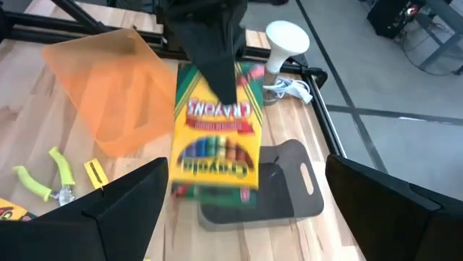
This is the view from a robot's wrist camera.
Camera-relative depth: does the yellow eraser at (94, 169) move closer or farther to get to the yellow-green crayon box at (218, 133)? closer
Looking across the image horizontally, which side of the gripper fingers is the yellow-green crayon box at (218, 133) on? left
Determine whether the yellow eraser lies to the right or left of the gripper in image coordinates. left
